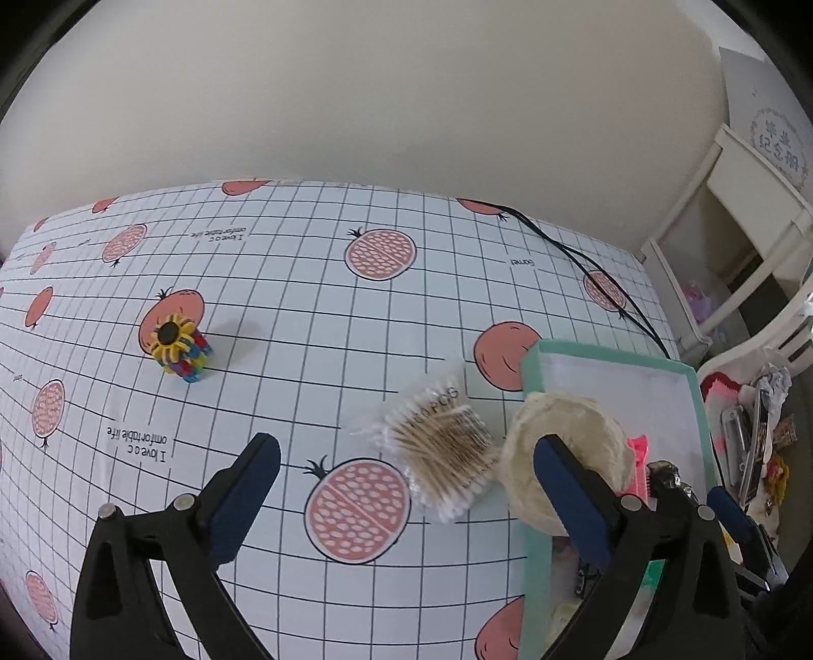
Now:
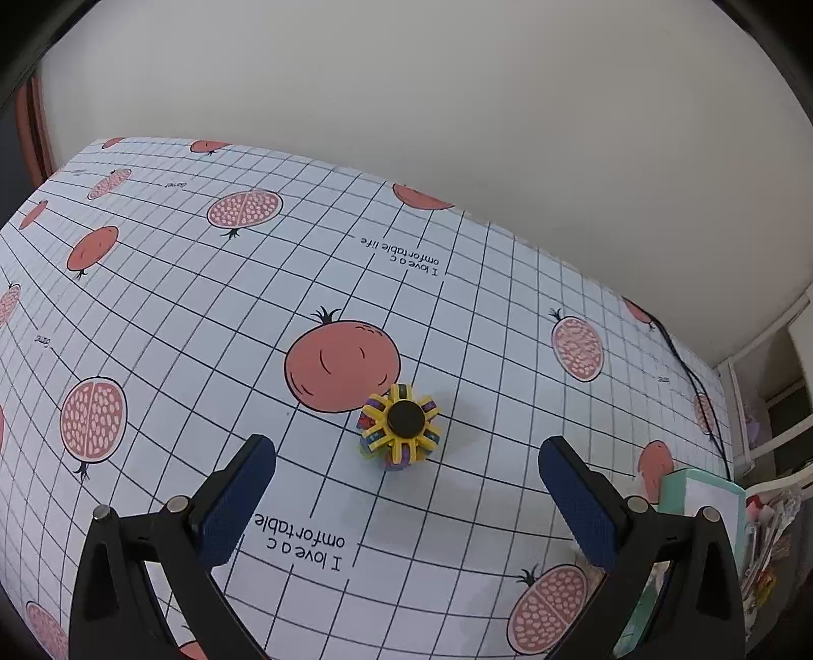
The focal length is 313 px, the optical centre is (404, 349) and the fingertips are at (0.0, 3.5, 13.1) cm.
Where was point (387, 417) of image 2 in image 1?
[158, 335]
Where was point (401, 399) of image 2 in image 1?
[166, 322]
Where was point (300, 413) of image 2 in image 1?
[145, 359]
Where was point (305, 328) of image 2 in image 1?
[151, 306]
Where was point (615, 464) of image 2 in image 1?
[430, 350]
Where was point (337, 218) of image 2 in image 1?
[179, 225]
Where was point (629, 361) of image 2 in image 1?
[458, 252]
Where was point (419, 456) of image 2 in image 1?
[178, 356]
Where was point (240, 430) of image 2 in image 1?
[116, 380]
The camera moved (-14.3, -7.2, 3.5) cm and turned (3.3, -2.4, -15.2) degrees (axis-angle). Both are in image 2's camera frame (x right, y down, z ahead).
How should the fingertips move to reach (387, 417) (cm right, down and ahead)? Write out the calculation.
Same point in image 1: (158, 335)
Lens distortion: too large to triangulate
Depth ≈ 13.4 cm
Right of the camera = (x − centre x) × depth ÷ focal length = (387 − 404) × 13.4 ÷ 313 = -0.7 cm
Down from the camera = (y − centre y) × depth ÷ focal length = (417 − 349) × 13.4 ÷ 313 = 2.9 cm
From the fingertips = (right, down, depth) − fingertips = (-0.7, 2.9, 13.4) − (0.0, 3.5, 13.1) = (-0.7, -0.6, 0.3) cm
Between the fingers? yes
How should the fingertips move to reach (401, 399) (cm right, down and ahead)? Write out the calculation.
Same point in image 1: (166, 322)
Lens distortion: too large to triangulate
Depth ≈ 14.2 cm
Right of the camera = (x − centre x) × depth ÷ focal length = (401 − 404) × 14.2 ÷ 313 = -0.1 cm
Down from the camera = (y − centre y) × depth ÷ focal length = (399 − 349) × 14.2 ÷ 313 = 2.3 cm
From the fingertips = (right, down, depth) − fingertips = (-0.1, 2.3, 14.2) − (0.0, 3.5, 13.1) = (-0.1, -1.2, 1.1) cm
Between the fingers? maybe
